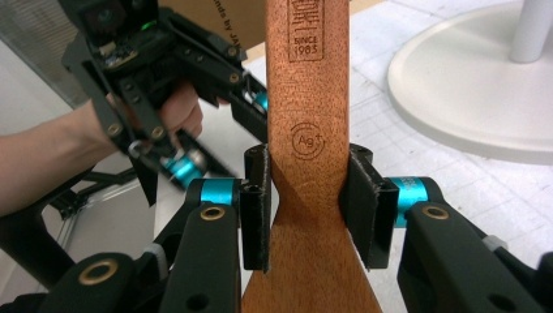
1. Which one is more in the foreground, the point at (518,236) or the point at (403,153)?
point at (518,236)
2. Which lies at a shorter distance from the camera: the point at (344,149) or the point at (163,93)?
point at (344,149)
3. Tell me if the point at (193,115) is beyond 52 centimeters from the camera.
Nope
